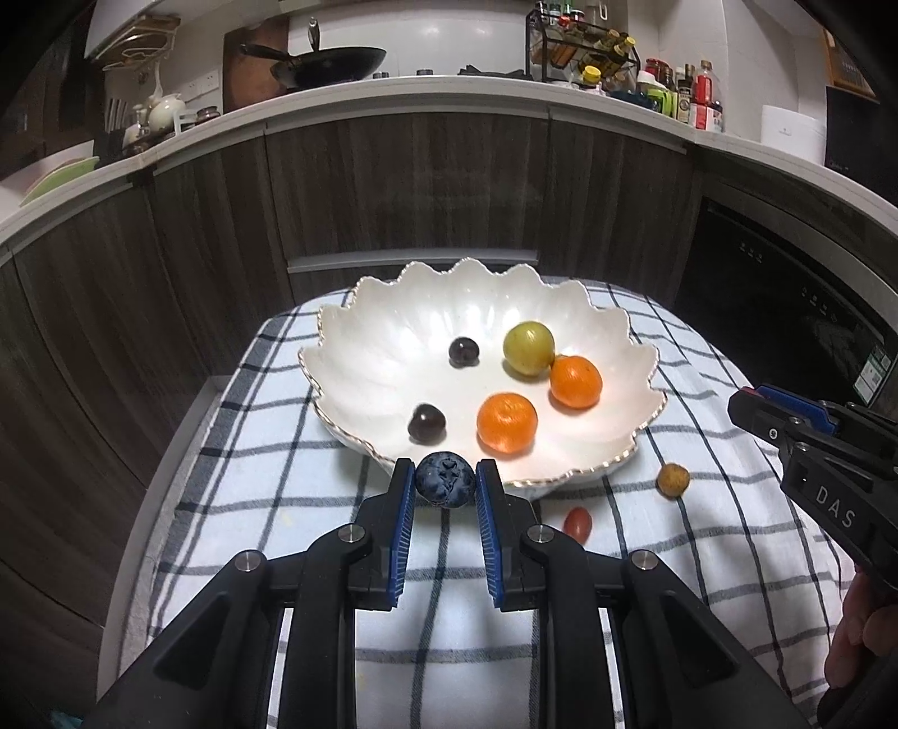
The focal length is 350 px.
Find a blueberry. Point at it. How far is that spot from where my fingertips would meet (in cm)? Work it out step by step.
Where the fingertips would meet: at (443, 471), depth ≈ 13.1 cm
Blueberry: at (444, 476), depth ≈ 11.5 cm
Ahead = object depth - fingertip depth = 11.5 - 13.1 = -1.6 cm
Right of the fingertips ≈ 0.0 cm
Down from the fingertips ≈ -0.2 cm
Total distance = √(ahead² + right² + down²) = √((-1.6)² + 0.0² + (-0.2)²) = 1.6 cm
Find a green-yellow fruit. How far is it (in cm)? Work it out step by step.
Pixel: (528, 347)
Edge pixels: (528, 321), (528, 375)
Span in the image = 375 - 321 = 54 px
Physical span ≈ 4.9 cm
Distance from the camera = focal length · physical span / span in the image = 350 · 4.9 / 54 = 31.8 cm
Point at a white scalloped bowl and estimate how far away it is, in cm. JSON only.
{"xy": [379, 360], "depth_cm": 32.2}
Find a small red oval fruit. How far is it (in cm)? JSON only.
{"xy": [578, 522], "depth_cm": 19.7}
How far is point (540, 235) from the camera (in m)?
0.710
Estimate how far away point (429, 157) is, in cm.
59.2
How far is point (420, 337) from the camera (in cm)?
35.6
